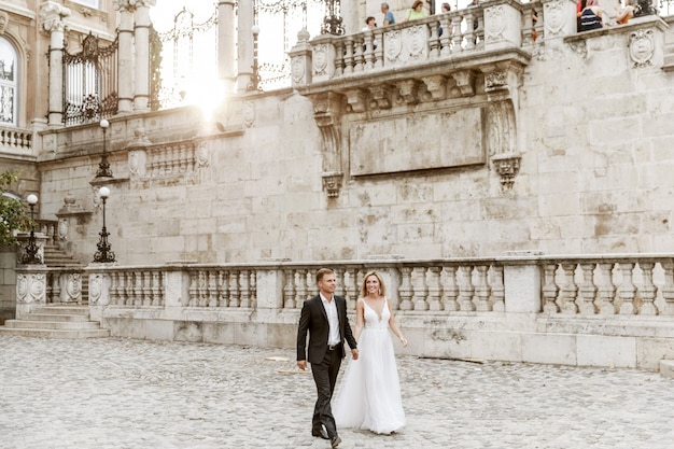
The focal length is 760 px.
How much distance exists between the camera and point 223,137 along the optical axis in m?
20.9

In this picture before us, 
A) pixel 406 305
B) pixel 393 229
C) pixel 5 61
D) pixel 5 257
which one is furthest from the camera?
pixel 5 61

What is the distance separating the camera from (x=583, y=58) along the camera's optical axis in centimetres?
1543

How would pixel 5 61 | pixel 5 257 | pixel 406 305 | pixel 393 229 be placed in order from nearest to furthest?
pixel 406 305
pixel 393 229
pixel 5 257
pixel 5 61

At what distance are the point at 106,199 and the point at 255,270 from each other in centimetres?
806

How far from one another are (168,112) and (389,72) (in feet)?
28.9

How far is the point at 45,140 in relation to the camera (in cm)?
2736

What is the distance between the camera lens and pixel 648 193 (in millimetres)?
14461

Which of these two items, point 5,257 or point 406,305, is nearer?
point 406,305

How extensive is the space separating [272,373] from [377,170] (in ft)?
23.6

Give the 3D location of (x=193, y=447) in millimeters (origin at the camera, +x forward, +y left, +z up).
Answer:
(7352, 1386, -2149)

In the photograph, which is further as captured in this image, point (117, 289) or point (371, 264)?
point (117, 289)

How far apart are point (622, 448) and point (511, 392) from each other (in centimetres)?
298

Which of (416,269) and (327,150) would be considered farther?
(327,150)

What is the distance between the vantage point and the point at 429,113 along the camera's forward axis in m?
17.3

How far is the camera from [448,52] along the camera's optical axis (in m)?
16.3

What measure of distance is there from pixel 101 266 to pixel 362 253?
251 inches

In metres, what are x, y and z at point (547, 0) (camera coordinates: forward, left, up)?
(15.69, -4.33, 4.61)

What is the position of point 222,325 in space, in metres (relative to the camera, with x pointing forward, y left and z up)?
(16.06, 2.42, -2.13)

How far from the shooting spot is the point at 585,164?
15.3 meters

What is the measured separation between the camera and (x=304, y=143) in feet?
63.5

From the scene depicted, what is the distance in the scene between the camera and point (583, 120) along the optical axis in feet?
50.5

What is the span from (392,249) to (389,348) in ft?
30.9
